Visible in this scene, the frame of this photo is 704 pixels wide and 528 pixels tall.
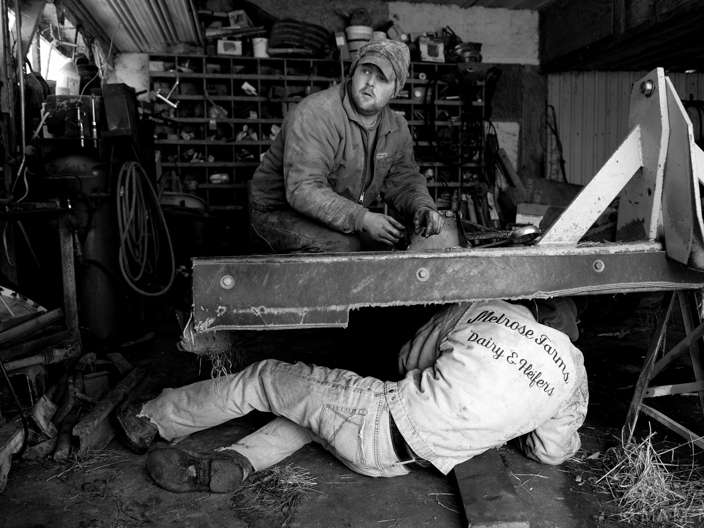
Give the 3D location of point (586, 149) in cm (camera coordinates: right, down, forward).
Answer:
(347, -169, 810)

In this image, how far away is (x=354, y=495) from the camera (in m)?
2.06

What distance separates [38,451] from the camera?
2386mm

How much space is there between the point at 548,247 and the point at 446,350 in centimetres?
54

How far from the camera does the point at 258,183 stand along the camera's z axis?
10.5ft

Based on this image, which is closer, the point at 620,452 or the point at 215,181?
the point at 620,452

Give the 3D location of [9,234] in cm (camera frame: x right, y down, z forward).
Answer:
(-246, -21, 409)

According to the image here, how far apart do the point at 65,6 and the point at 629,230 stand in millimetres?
5192

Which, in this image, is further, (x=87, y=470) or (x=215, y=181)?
(x=215, y=181)

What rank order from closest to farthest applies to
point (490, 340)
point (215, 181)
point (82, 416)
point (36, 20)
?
point (490, 340)
point (82, 416)
point (36, 20)
point (215, 181)

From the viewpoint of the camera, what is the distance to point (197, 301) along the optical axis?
1776mm

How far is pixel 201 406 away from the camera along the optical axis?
2308 millimetres

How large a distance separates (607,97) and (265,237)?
6795mm

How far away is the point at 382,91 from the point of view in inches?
110

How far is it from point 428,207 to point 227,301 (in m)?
1.41

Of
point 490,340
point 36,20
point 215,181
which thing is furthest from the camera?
point 215,181

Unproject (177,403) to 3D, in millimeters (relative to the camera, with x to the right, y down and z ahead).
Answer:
(-733, 588, 2362)

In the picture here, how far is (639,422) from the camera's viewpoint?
2.61 metres

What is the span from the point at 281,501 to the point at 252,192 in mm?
1771

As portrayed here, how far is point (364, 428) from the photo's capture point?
2.02m

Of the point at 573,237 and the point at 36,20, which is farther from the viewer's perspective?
the point at 36,20

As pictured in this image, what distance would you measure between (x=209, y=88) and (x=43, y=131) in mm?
3406

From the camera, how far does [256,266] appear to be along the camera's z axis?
178cm
